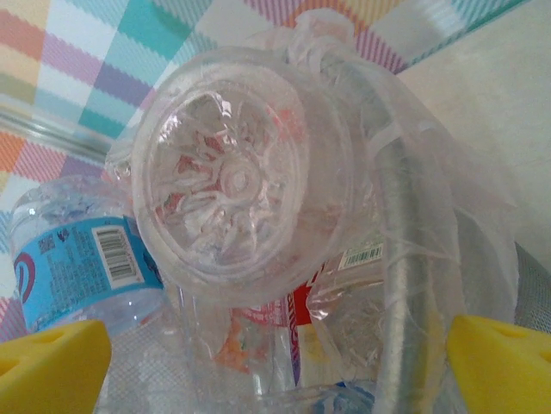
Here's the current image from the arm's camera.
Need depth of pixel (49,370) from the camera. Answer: 0.070 meters
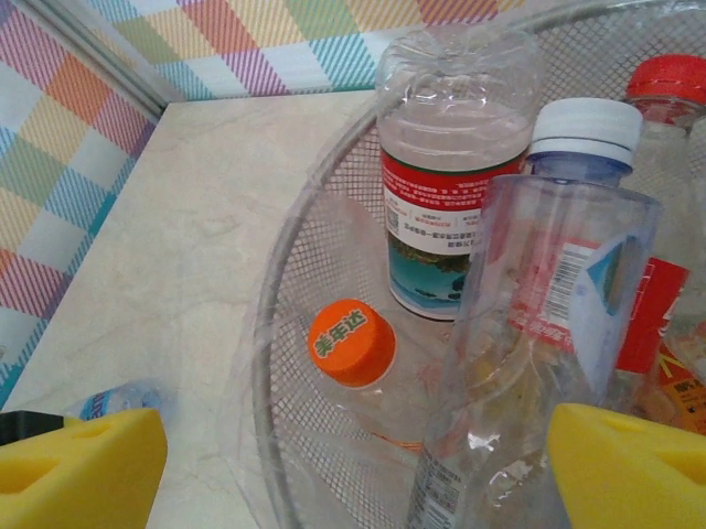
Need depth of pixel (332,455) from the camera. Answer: 0.171 meters
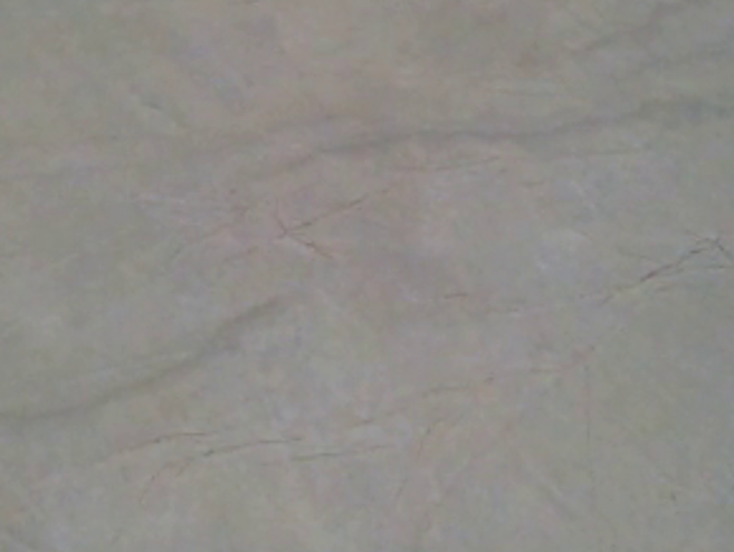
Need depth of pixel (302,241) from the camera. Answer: 0.238 meters
